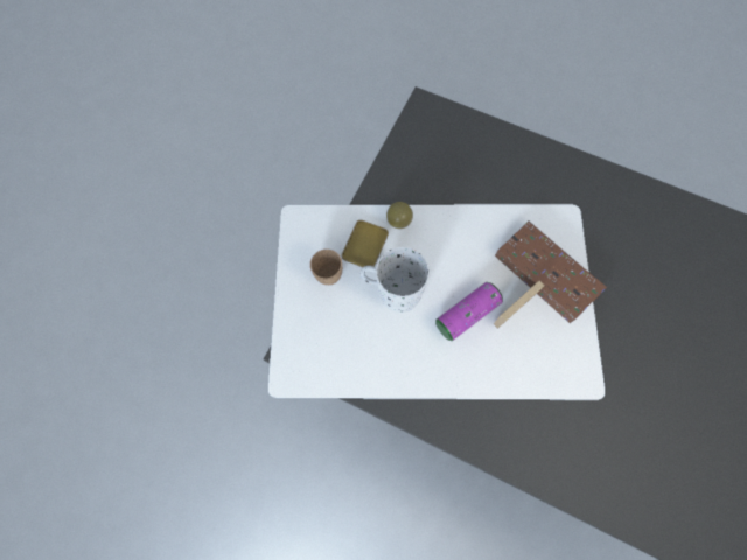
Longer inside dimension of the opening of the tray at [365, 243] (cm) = 9.0
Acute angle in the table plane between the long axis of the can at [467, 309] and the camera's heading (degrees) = 56
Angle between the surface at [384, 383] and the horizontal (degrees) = 0
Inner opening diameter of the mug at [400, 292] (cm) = 9.3
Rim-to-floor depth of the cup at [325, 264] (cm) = 5.9
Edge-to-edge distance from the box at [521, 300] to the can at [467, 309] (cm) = 1.7
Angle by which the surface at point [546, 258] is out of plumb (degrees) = 90
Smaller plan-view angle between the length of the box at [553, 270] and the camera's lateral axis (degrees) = 46
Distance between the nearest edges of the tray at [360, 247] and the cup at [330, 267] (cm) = 1.6
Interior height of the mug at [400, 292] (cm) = 12.3
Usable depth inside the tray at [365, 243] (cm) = 0.8
